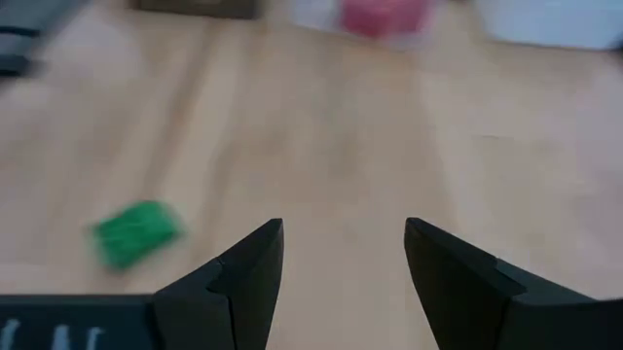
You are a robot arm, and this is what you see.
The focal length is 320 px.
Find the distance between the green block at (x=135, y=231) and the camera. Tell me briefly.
Estimated at 7.6 inches.

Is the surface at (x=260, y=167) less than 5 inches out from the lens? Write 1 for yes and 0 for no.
0

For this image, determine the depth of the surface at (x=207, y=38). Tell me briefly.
About 13.9 inches from the camera.

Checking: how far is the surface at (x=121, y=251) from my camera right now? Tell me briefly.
Approximately 7.3 inches.

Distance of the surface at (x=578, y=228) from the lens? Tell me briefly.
Maybe 9.7 inches.

